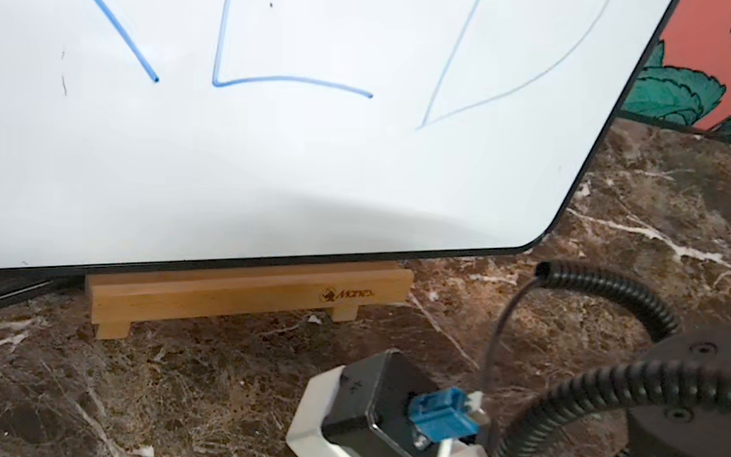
Order the spot at pixel (726, 104) and the spot at pixel (374, 135) by distance to the camera: which is closest?
The spot at pixel (374, 135) sits closer.
Order the spot at pixel (572, 136) and the wooden stand located at (244, 290) by distance to the camera: which is closest?
The wooden stand located at (244, 290) sits closer.
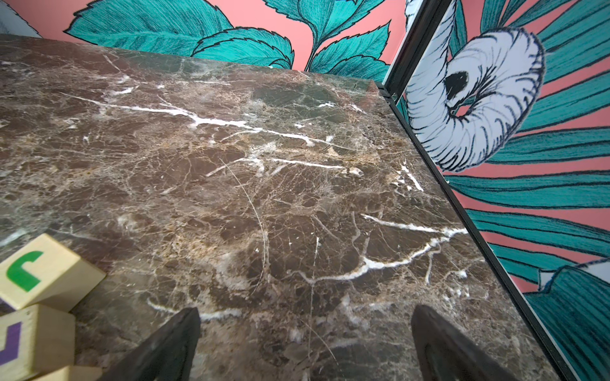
Order the spot at pixel (492, 26) and the spot at pixel (418, 285) by distance to the camera: which is closest?
The spot at pixel (418, 285) sits closer.
Order the spot at pixel (484, 15) and the spot at pixel (545, 83) by distance to the camera: which is closest?
The spot at pixel (545, 83) sits closer.
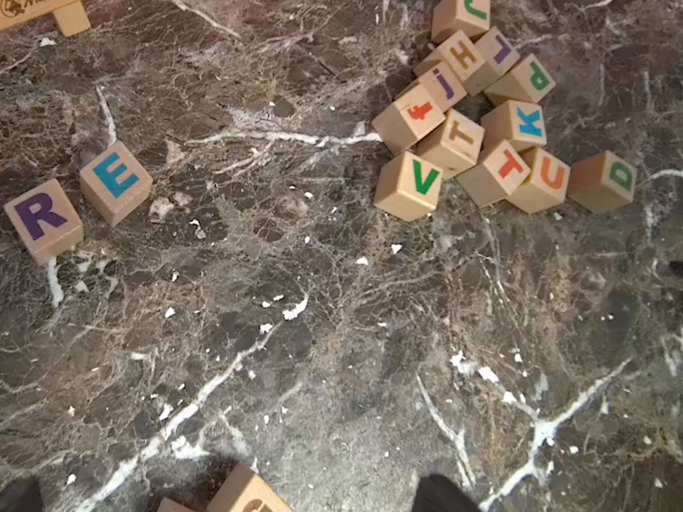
Order the spot at pixel (345, 350) and the spot at pixel (521, 166) by distance to the camera: which is closest?
The spot at pixel (345, 350) sits closer.
Order the spot at pixel (380, 176) and the spot at pixel (93, 283) by distance to the camera: which is closest?
The spot at pixel (93, 283) sits closer.
